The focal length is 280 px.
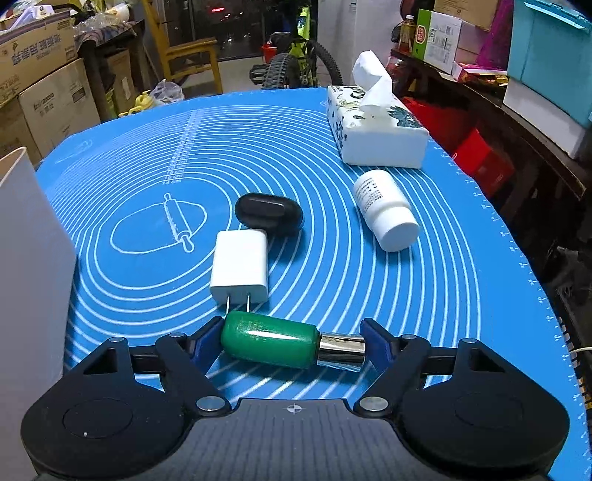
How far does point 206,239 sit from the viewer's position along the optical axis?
0.214 metres

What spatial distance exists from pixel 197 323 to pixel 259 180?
153 mm

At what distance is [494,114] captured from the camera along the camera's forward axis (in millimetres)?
507

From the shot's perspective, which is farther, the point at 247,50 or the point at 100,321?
the point at 247,50

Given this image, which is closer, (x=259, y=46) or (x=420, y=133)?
(x=420, y=133)

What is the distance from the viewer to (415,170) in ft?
0.905

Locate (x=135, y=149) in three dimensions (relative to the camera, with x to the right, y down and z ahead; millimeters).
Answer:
(-227, -158, 324)

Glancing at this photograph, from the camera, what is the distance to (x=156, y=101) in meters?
1.282

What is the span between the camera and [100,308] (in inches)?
6.88

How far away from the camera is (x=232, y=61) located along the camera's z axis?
2.358 metres

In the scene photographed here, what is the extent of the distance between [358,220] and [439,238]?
73 millimetres

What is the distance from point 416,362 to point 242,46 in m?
3.246

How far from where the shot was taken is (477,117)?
2.247 feet

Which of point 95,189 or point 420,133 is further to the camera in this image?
point 95,189

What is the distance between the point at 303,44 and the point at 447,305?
3.043 ft

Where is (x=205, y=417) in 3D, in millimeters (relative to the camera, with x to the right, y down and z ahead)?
(-20, 36, 54)

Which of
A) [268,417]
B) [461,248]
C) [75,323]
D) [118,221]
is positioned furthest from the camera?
[118,221]

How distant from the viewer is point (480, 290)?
0.592 ft

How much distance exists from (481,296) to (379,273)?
0.087 meters

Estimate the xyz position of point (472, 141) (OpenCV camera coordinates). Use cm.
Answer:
(51.0, -34.1, 61.9)

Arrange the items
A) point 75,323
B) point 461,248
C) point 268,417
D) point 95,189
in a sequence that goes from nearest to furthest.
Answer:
point 268,417
point 75,323
point 461,248
point 95,189

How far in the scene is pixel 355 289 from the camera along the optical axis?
0.185 metres

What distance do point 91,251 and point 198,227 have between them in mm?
113
